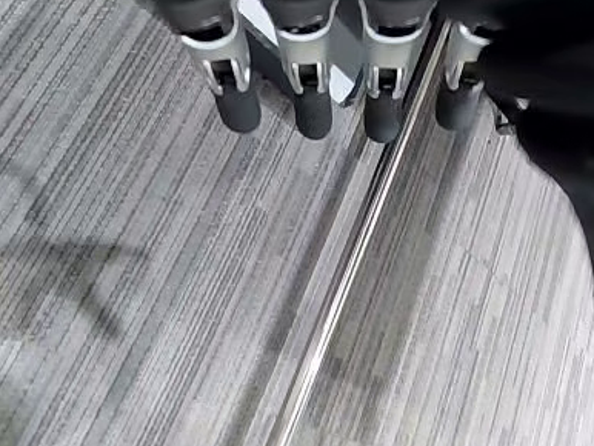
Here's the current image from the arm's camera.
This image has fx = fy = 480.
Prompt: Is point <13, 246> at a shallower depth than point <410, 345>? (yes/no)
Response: Yes.

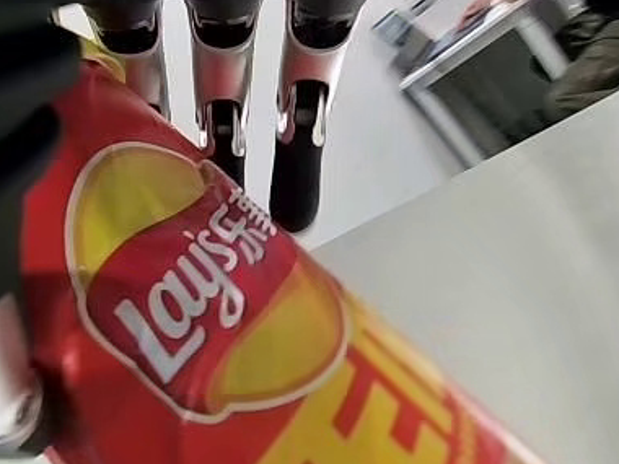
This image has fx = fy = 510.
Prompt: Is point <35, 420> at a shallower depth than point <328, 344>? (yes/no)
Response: Yes.

